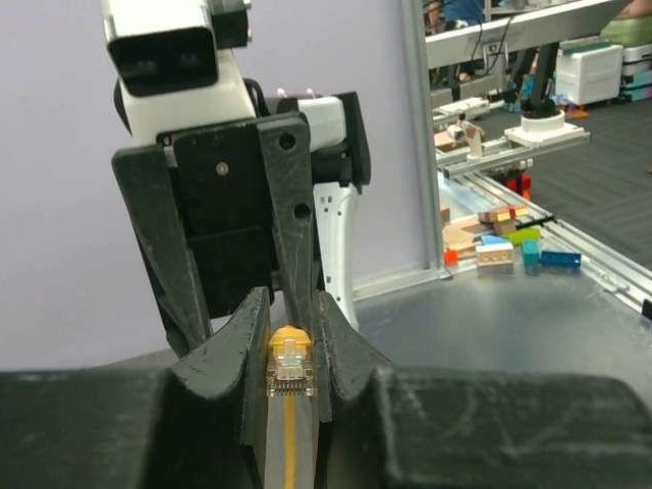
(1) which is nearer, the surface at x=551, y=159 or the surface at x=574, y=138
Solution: the surface at x=574, y=138
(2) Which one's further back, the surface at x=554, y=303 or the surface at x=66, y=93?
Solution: the surface at x=554, y=303
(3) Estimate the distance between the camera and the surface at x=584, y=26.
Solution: 88.8 centimeters
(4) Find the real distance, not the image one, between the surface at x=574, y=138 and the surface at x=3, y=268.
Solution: 143.3 centimeters
